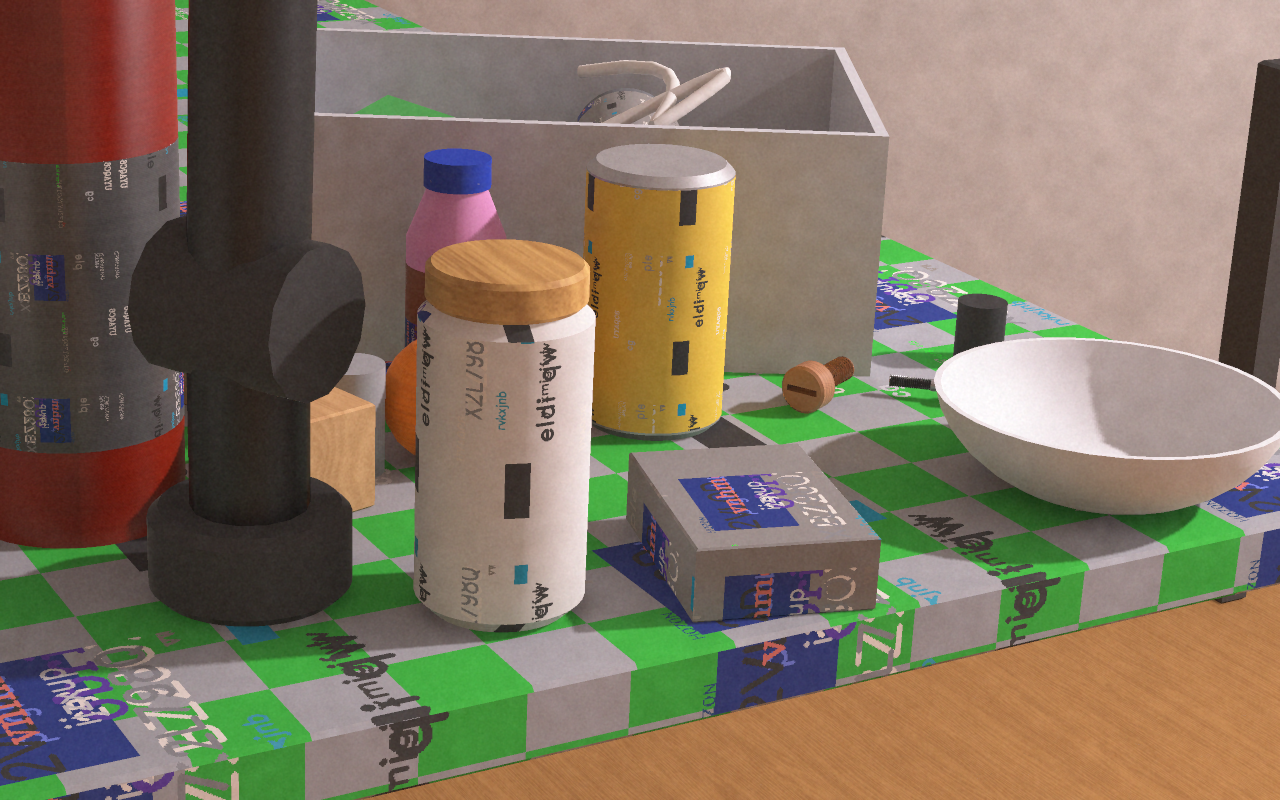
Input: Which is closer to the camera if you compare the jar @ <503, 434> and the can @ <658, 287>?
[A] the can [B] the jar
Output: B
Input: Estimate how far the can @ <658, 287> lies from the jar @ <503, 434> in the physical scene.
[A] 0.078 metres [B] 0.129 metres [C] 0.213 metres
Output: C
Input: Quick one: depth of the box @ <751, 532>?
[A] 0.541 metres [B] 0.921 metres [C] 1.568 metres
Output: B
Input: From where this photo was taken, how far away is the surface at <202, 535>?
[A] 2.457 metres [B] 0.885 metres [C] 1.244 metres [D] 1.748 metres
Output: B
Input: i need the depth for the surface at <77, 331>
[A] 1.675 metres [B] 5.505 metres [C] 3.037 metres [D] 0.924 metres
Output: D
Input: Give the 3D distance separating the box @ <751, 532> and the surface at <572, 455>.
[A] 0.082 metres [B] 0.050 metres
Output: A
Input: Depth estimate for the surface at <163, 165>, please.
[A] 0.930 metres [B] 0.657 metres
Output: A
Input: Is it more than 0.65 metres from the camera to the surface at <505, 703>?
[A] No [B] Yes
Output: B
